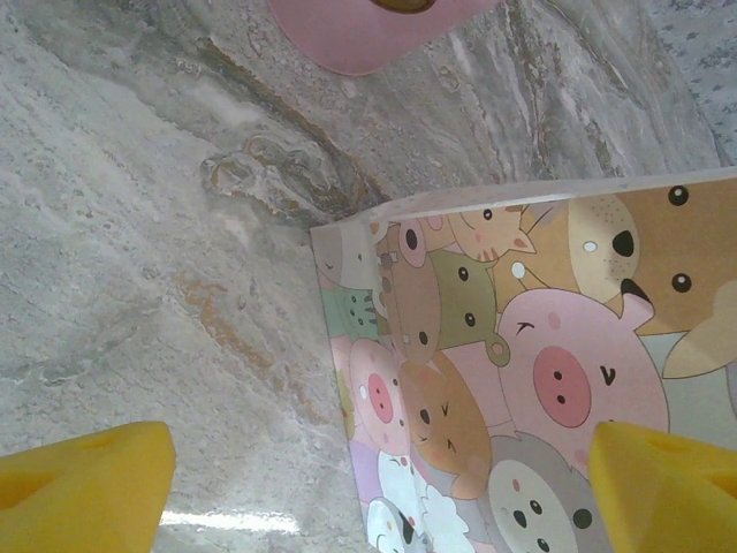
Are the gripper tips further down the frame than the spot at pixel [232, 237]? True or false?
True
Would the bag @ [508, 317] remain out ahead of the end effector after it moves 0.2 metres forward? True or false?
False
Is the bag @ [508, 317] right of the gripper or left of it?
Right
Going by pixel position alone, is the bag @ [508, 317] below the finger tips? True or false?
False
